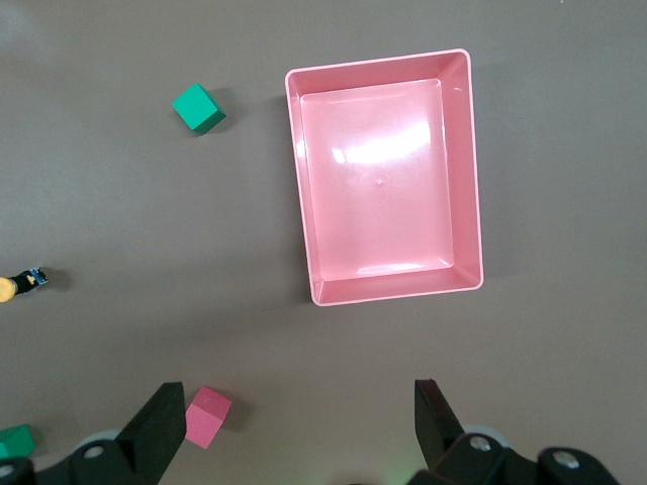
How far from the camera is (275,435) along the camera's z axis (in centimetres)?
70.0

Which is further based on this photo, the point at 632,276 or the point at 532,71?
the point at 632,276

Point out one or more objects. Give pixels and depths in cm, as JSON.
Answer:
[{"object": "green cube", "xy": [197, 108], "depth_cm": 56.4}, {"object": "pink tray", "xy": [465, 171], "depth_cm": 55.3}]

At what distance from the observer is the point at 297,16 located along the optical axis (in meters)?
0.585

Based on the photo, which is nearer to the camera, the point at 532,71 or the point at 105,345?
the point at 532,71

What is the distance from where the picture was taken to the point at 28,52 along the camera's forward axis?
0.600m

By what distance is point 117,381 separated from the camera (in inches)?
27.13

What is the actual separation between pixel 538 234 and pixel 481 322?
17.1cm

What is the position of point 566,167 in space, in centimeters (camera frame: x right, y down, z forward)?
(38.0, -12.1, 61.2)

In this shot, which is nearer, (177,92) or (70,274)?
(177,92)

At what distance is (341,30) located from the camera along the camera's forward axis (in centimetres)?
58.7

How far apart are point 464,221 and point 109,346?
628 mm

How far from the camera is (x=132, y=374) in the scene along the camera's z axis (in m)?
0.686

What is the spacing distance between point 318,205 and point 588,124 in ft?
1.437

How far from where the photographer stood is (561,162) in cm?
61.1

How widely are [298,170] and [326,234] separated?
0.138 meters

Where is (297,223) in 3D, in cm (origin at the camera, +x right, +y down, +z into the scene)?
(-4.6, -3.3, 63.6)

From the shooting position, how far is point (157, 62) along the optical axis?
1.966 ft
